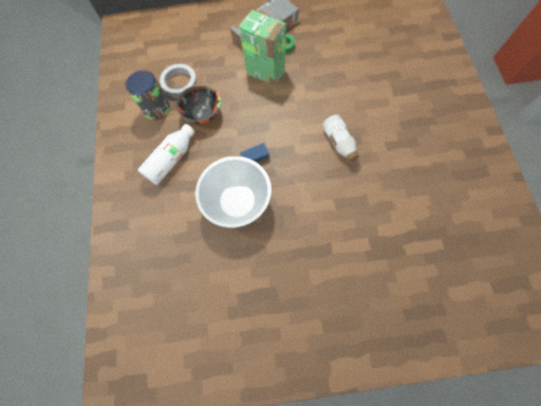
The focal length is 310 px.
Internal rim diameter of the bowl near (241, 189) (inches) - 6.2 inches
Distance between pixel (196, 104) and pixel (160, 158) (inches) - 7.8 inches
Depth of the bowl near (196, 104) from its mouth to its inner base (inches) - 1.6 inches
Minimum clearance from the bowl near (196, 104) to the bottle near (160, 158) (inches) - 0.4 inches
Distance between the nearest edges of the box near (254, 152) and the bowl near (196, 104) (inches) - 4.6 inches
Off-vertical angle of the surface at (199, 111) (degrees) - 89°
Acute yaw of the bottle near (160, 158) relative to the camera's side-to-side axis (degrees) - 55°
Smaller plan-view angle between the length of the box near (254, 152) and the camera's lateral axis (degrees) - 23°
